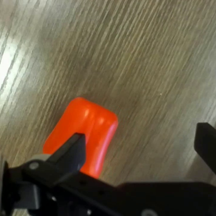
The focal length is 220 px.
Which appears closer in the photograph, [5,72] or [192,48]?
[5,72]

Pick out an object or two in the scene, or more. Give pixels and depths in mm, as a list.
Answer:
- orange pepper (88,117): 161 mm

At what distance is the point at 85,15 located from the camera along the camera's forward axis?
18.1 cm

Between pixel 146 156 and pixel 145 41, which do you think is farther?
pixel 146 156

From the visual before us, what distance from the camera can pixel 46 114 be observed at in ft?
0.63

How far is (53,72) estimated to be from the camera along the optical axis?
7.34 inches

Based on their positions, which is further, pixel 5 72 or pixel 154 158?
pixel 154 158

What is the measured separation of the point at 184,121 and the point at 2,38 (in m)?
0.18

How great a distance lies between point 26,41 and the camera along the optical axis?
177 mm

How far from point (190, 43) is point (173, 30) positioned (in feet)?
0.07

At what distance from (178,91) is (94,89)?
7.9 cm

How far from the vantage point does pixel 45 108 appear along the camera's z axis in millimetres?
192

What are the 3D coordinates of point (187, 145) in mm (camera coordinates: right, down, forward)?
(79, 37, 222)

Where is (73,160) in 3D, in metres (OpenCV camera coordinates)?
(-0.017, 0.026, 0.109)

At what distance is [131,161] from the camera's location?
216 mm

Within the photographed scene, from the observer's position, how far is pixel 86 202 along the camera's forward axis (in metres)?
0.08

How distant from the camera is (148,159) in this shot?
0.22 metres

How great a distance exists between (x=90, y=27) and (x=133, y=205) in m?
0.15
